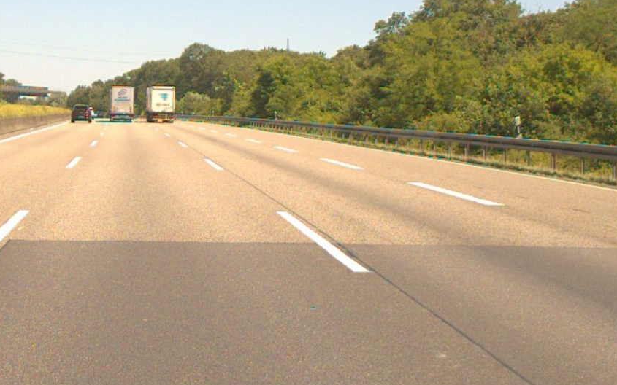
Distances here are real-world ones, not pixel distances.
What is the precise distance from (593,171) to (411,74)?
88.4 feet

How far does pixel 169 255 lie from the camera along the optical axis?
12082mm

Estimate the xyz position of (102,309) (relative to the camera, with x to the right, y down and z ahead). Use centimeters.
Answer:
(-156, 85, 889)

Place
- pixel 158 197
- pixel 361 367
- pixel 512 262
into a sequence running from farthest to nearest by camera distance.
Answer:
pixel 158 197 > pixel 512 262 > pixel 361 367

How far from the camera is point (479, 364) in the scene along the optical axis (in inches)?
289

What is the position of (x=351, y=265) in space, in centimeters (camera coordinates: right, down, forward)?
(41, 67, 1162)

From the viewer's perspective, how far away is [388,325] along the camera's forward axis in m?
8.52

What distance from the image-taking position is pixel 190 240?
13476 millimetres

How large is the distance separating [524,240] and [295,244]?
2.87m

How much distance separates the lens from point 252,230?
586 inches

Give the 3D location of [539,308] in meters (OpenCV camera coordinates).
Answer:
(1.77, 0.84, 9.49)

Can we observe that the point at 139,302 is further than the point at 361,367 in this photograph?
Yes

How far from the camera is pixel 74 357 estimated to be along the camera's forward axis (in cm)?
713

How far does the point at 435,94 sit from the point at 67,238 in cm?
4263

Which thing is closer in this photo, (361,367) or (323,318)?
(361,367)

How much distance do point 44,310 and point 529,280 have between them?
4.71m

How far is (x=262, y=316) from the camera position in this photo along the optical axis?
868 centimetres

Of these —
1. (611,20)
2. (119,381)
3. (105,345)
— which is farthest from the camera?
(611,20)

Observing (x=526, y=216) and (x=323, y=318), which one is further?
(x=526, y=216)

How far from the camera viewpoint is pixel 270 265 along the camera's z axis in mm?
11622

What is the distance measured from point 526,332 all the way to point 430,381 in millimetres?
1687

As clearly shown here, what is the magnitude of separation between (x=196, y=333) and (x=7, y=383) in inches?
71.1

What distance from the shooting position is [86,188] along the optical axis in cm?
2134
